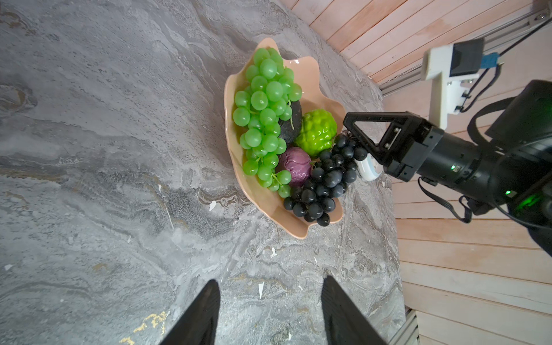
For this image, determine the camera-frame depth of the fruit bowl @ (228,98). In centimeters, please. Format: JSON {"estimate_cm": 20.1}
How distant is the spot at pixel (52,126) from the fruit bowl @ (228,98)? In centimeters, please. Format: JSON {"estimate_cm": 15.0}
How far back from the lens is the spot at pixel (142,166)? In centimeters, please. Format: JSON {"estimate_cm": 20.1}
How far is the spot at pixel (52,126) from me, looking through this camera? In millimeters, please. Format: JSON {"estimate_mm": 163}
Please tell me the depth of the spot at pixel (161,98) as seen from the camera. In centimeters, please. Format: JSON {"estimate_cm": 22.0}
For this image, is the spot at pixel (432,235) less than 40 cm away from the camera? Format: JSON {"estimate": false}
